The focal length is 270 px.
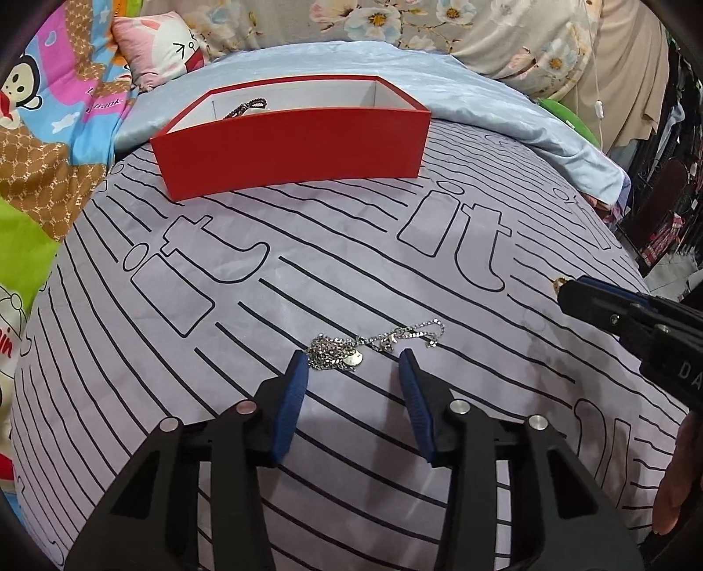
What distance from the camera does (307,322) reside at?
139 mm

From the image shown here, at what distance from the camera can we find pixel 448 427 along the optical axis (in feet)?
0.231

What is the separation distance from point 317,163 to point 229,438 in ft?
0.653

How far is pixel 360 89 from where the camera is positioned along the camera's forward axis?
29.5 cm

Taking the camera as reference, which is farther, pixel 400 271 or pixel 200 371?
pixel 400 271

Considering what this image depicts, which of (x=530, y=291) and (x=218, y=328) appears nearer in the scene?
(x=218, y=328)

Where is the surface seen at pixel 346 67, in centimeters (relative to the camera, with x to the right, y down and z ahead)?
(-1.3, -48.9, 46.2)

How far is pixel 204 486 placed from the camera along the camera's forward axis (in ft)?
0.271

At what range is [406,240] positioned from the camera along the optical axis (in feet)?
0.580

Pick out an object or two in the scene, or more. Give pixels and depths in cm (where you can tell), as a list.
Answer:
- red box (290,154): 19.0 cm
- silver chain necklace (352,347)

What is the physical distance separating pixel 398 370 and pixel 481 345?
0.051 metres

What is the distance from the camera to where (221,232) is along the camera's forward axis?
0.568ft

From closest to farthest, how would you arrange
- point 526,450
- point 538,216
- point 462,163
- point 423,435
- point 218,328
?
point 526,450 < point 423,435 < point 218,328 < point 538,216 < point 462,163

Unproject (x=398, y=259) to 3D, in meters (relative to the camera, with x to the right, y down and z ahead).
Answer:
(0.029, -0.016, 0.167)

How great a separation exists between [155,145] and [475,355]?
266mm

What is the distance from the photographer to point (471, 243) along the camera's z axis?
18.0 centimetres

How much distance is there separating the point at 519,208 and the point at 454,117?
22.2 centimetres

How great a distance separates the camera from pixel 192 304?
13.8 cm
